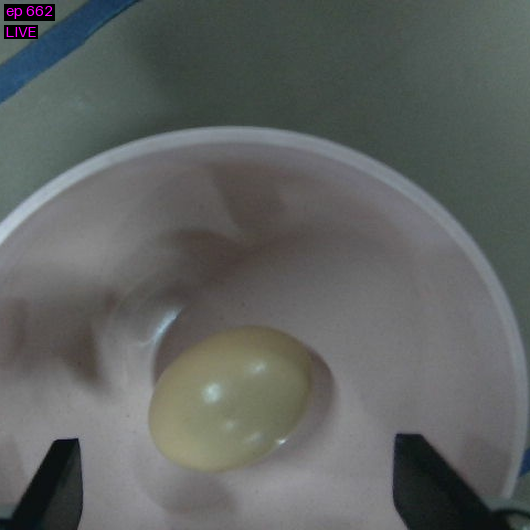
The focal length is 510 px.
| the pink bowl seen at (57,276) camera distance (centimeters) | 15.0 |
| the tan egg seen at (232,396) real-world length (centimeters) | 5.8 |
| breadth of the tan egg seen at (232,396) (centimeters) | 4.1 |
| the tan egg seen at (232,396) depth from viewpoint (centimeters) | 16.1 |
